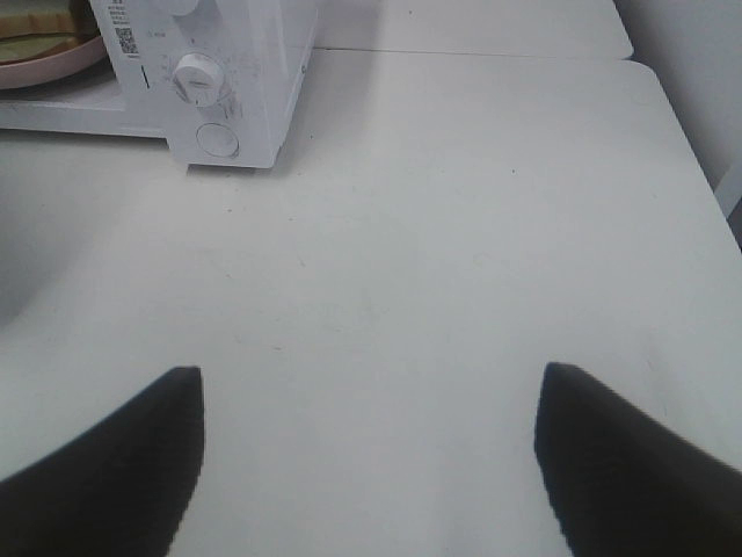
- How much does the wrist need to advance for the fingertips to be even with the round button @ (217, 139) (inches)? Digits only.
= 16.2
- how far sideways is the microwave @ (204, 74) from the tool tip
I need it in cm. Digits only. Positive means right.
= -11.9
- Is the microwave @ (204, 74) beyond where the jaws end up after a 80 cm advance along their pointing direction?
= no
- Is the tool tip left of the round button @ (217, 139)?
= no
